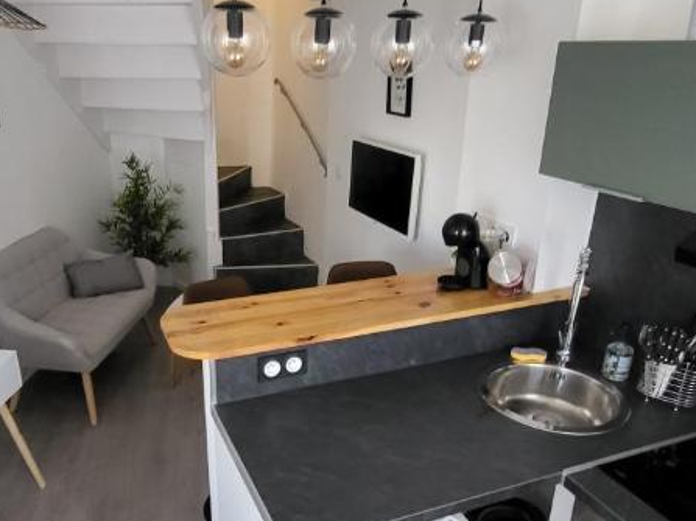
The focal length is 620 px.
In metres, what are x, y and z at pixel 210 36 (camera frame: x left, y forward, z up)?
(0.42, 1.85, 0.65)

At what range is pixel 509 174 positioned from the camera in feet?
8.43

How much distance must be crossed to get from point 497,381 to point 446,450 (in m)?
0.51

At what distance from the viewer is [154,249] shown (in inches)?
190

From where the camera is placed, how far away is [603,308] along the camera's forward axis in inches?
92.5

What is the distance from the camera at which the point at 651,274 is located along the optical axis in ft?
7.12

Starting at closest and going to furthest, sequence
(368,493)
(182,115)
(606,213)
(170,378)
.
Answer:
(368,493), (606,213), (170,378), (182,115)

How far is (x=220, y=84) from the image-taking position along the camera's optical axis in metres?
5.82

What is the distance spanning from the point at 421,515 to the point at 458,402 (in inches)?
22.5

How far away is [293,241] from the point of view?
5.36m

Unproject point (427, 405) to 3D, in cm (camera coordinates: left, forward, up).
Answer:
(-24, 197, -47)

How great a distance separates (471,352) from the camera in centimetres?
233

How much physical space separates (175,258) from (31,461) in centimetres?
243

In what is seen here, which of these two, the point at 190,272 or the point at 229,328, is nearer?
the point at 229,328

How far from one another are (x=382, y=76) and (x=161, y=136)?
1.90 meters

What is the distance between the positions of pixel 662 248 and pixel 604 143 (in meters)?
0.53

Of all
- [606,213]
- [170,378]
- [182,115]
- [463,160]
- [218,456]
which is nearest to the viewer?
[218,456]

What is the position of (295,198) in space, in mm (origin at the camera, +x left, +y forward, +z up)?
(511, 5597, 531)

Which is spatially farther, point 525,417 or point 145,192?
point 145,192

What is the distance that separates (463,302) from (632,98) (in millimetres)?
883

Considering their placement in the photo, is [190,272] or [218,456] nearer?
[218,456]

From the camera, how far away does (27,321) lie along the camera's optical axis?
10.7ft

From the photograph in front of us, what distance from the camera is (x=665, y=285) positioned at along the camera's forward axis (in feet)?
6.99
